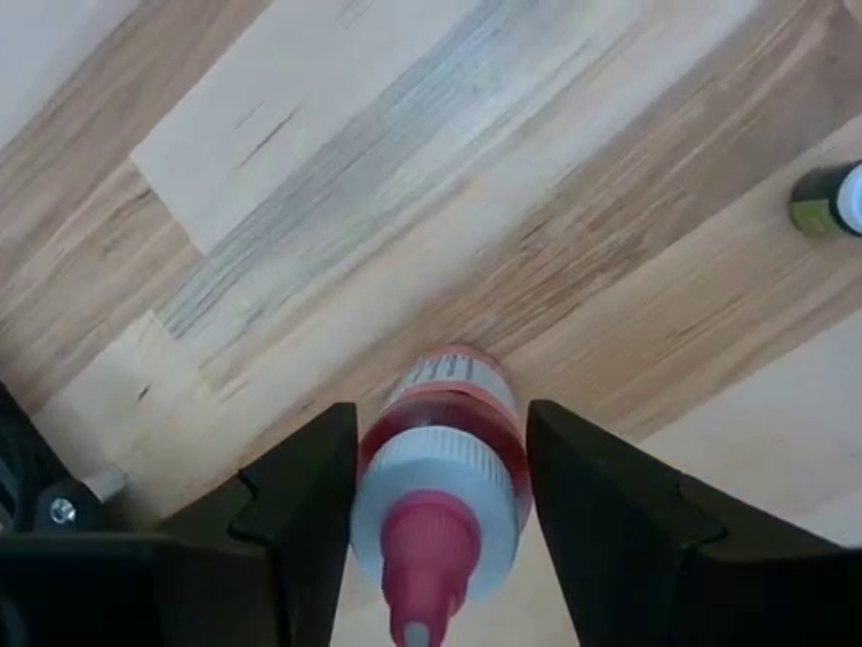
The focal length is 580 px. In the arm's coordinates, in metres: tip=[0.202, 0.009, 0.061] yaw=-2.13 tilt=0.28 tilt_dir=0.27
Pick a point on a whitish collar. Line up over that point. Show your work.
Whitish collar: pixel (383, 482)
Going straight down, the gripper lands at: (447, 431)
Gap right in the picture ≈ -0.008 m
Gap up in the picture ≈ -0.004 m
Picture right, in the arm's axes = (cos(yaw), sin(yaw)) = (cos(-2.13), sin(-2.13)) = (-0.531, -0.848)
Picture up, in the arm's axes = (-sin(yaw), cos(yaw)) = (0.848, -0.531)
Move = gap right × picture right + gap up × picture up = -0.008 × (-0.531, -0.848) + (-0.004) × (0.848, -0.531) = (0.001, 0.009) m
Goal = tip + move = (0.202, 0.009) + (0.001, 0.009) = (0.203, 0.018) m
Length of the move = √(0.001² + 0.009²) = 0.009 m
Lined up already (within 0.02 m)? 0.009 < 0.02, so yes
